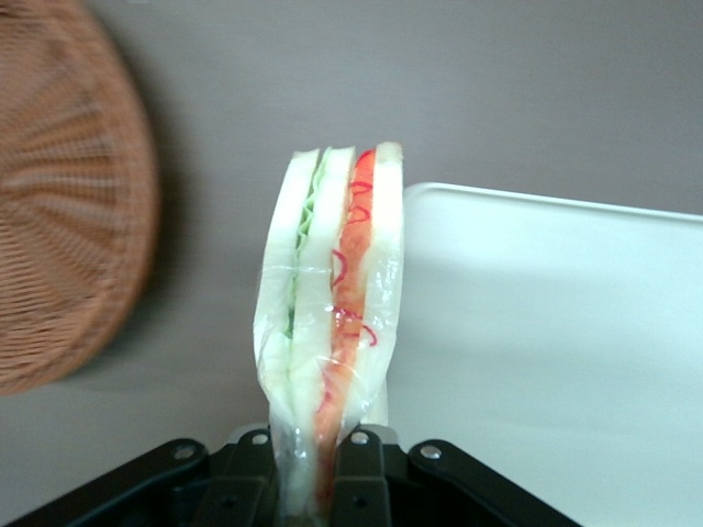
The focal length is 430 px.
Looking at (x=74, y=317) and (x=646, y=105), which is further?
(x=74, y=317)

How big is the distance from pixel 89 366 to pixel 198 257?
131mm

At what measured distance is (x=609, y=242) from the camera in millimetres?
293

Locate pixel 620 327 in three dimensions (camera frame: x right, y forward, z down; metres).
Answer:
(0.191, 0.305, 0.042)

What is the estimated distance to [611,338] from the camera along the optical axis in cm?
30.7

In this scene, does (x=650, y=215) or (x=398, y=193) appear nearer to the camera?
(x=398, y=193)

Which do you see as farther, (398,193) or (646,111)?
(646,111)

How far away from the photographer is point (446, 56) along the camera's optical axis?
0.910ft

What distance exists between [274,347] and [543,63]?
0.26 metres

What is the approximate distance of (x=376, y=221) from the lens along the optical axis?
0.15 meters

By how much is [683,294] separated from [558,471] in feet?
0.53

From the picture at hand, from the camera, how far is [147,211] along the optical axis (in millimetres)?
252

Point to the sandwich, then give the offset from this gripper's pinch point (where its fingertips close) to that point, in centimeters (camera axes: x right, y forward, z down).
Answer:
(331, 318), offset (0.5, -3.2, -3.7)

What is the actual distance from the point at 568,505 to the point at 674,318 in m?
0.17

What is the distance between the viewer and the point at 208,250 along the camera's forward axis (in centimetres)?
31.2

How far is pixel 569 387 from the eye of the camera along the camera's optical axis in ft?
1.04

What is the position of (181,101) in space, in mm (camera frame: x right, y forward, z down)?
(-119, 292, -116)

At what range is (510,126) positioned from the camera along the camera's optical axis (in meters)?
0.28

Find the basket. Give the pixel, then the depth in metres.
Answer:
(60, 220), 0.301 metres
